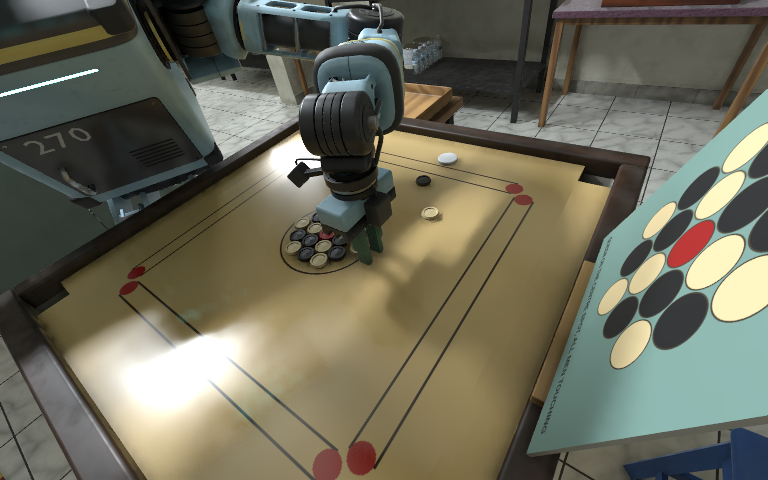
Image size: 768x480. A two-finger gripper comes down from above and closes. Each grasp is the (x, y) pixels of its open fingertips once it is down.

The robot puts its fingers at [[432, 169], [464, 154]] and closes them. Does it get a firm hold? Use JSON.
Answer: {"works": true}

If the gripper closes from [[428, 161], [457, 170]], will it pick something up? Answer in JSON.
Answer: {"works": false, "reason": "slips"}

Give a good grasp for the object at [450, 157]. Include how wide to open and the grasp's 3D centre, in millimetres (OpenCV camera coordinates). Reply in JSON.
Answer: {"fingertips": [[434, 156], [462, 165]], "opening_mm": 70, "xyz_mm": [133, -164, 700]}

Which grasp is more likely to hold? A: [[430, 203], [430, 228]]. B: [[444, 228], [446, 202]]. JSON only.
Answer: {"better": "A", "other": "misses"}

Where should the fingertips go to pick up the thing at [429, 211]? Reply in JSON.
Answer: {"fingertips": [[416, 216], [446, 214]]}

